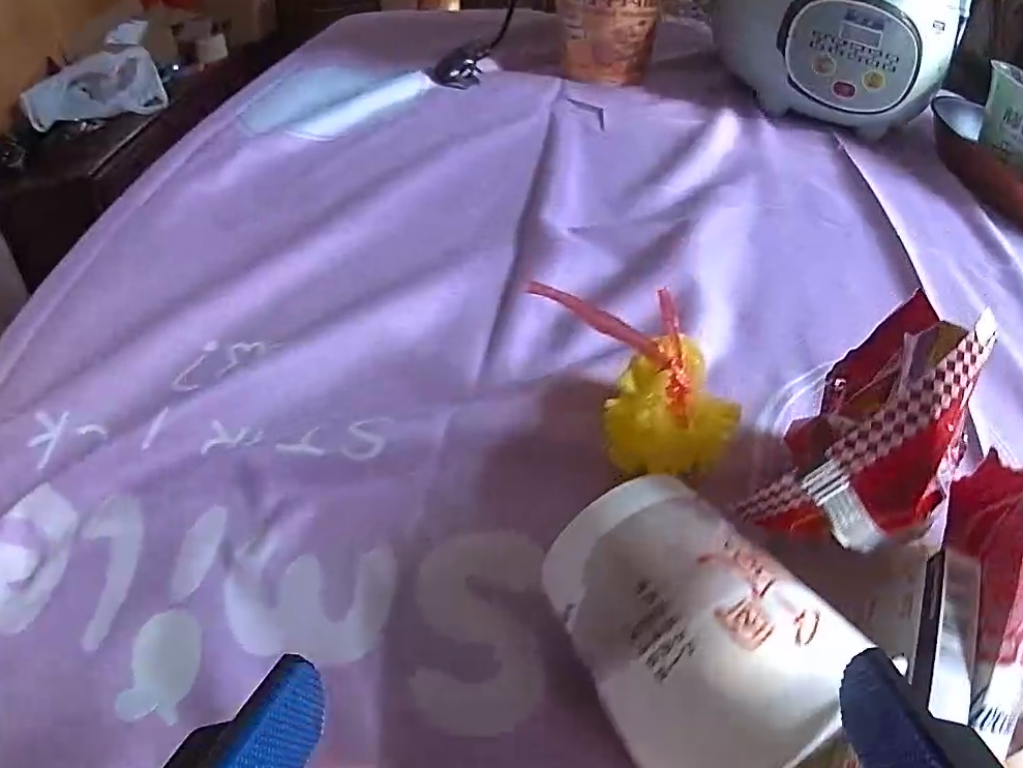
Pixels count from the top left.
Question: Moving from the red checked wrapper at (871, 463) to the white paper cup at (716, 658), does the horizontal pixel coordinate increase?
Answer: no

Question: Looking from the camera, on which side of the red checked wrapper would you fail to find the white paper cup, left or right?
Answer: right

Question: Moving your eyes downward from the top of the picture, which do you hit first: the white paper cup or the red checked wrapper?
Answer: the red checked wrapper

Question: Taking the top-left corner as the origin, which would have the minimum y pixel coordinate, the red checked wrapper or the white paper cup?
Answer: the red checked wrapper

